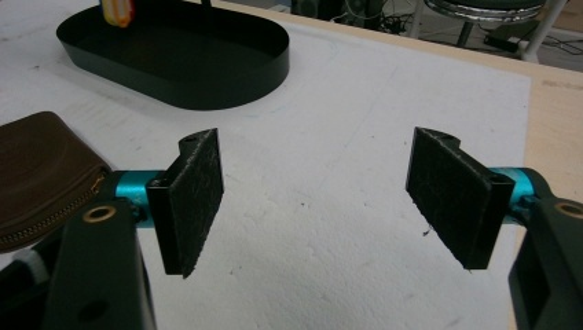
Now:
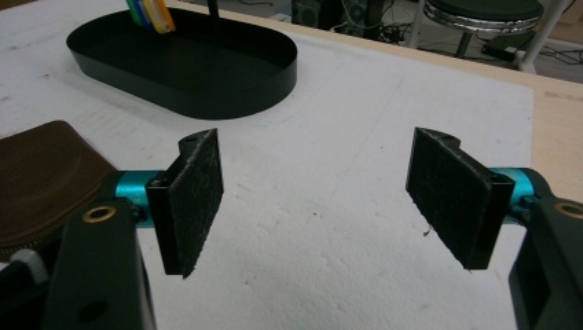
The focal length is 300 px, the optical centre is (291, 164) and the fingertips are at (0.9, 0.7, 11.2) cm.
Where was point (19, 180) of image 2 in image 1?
[5, 171]
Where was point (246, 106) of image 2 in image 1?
[237, 96]
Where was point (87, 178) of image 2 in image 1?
[73, 168]
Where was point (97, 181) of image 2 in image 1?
[83, 171]
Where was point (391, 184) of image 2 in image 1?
[381, 174]
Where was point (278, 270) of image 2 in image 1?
[264, 260]
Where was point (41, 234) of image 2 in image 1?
[27, 223]
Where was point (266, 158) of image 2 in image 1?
[255, 149]
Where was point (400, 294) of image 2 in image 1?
[386, 284]
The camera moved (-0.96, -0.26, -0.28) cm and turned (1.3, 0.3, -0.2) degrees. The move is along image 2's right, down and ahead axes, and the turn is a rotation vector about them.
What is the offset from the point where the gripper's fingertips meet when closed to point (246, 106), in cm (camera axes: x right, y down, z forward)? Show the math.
Match in image 1: (237, 96)
Lens distortion: small, but the shift is too small to rely on once the turn is undone
Depth by eye ~ 27.6 cm
Right of the camera = (x - centre x) * depth / focal length = (246 - 291) * 27.6 / 300 = -4.1 cm
Down from the camera = (y - centre y) * depth / focal length = (106 - 164) * 27.6 / 300 = -5.3 cm
From the fingertips = (right, down, depth) - fingertips = (-4.1, -5.3, 27.6) - (0.9, 0.7, 11.2) = (-5.0, -6.0, 16.4) cm
Would closing now pinch that exact spot? no
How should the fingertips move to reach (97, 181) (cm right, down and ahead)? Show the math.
Match in image 1: (83, 171)
Lens distortion: small
Corrected for the turn = (83, 171) rotated by (-1.3, -0.3, 0.2) degrees = (80, 177)
Parallax in x = 80 - 97 = -17 px
Pixels from centre = 80 - 291 = -211 px
Depth = (focal length * move right - pixels from centre * move ahead) / parallax = (300 * (-0.96) - (-211) * (-0.28)) / (-17) = (-288 - 59.08) / (-17) = -347.08 / (-17) = 20.4 cm
Right of the camera = (x - centre x) * depth / focal length = (97 - 291) * 20.4 / 300 = -13.2 cm
Down from the camera = (y - centre y) * depth / focal length = (181 - 164) * 20.4 / 300 = 1.2 cm
From the fingertips = (right, down, depth) - fingertips = (-13.2, 1.2, 20.4) - (0.9, 0.7, 11.2) = (-14.1, 0.5, 9.2) cm
Would closing now pinch that exact spot? no
